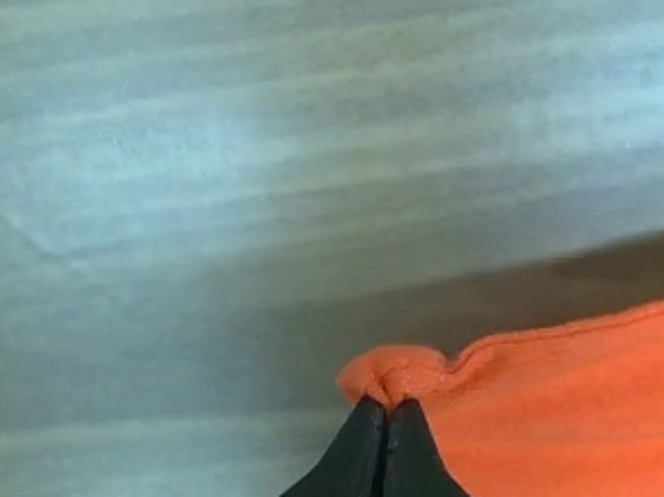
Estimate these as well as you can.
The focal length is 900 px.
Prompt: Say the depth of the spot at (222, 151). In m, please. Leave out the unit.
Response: 0.190

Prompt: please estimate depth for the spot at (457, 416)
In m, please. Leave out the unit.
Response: 0.185

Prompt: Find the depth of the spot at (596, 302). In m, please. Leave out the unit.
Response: 0.195

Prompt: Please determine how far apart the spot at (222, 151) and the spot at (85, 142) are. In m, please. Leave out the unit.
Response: 0.028

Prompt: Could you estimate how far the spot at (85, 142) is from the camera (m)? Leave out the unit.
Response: 0.190

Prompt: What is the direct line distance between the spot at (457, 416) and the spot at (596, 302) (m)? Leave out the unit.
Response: 0.041

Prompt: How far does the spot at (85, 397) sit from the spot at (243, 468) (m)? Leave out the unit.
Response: 0.037

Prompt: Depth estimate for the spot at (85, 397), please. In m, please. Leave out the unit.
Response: 0.198

